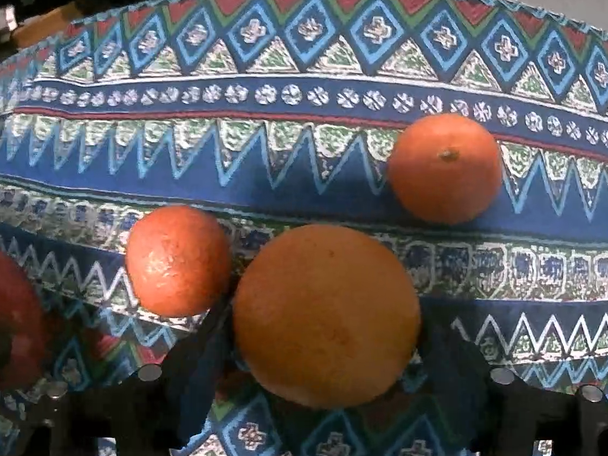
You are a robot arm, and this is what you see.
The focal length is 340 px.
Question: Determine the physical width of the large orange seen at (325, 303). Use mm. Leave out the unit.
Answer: 60

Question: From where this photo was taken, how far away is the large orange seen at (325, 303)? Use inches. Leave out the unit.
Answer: 3.6

